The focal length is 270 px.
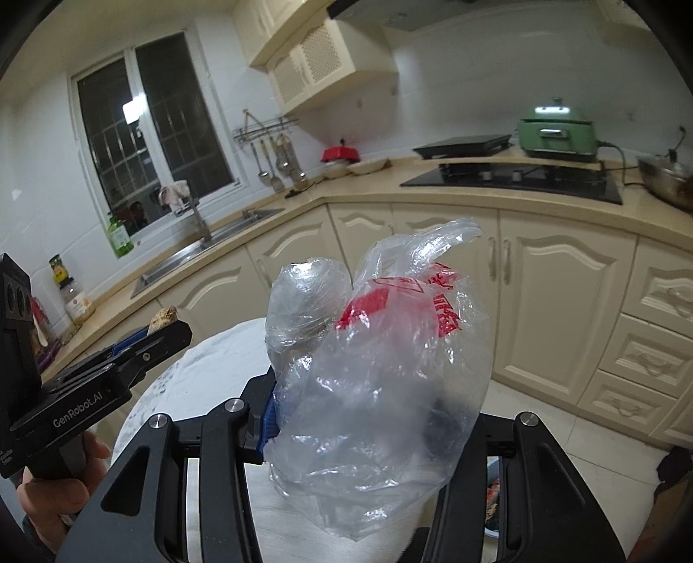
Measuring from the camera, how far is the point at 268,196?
1.572m

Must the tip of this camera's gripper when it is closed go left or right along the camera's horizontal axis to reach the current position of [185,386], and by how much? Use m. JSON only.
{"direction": "left", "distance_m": 0.306}

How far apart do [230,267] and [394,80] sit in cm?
124.2

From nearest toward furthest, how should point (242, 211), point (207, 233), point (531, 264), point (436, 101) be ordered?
point (531, 264), point (436, 101), point (207, 233), point (242, 211)

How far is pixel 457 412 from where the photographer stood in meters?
0.066

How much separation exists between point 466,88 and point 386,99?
1.588 feet

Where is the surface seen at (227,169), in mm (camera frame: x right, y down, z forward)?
(-698, -715, 1453)

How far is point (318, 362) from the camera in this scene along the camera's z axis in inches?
3.16

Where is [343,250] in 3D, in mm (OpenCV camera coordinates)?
(18, -160, 1296)

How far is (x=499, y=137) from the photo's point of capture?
688mm

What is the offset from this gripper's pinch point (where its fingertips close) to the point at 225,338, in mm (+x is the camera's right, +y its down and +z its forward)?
(-251, 83, 407)

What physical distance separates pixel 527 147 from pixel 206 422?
815mm

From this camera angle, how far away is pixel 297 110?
1.447 metres

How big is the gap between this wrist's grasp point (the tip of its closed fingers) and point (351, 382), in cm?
5.7

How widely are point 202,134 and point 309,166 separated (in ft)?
2.476

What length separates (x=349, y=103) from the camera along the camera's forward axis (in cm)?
139.5

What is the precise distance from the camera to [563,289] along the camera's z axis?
530 millimetres

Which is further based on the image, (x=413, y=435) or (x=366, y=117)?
(x=366, y=117)

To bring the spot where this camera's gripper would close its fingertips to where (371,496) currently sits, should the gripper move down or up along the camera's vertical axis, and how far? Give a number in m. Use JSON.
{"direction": "down", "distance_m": 0.028}

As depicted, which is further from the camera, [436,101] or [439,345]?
[436,101]

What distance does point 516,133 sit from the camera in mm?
812

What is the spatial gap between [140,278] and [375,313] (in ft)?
4.968

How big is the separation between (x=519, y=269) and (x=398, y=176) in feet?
2.227

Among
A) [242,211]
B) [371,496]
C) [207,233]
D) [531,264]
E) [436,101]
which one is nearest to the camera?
[371,496]

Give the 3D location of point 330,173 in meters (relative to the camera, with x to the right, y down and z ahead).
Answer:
(-0.060, -0.704, 1.610)

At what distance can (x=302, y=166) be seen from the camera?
1652 millimetres

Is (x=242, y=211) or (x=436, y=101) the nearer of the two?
(x=436, y=101)
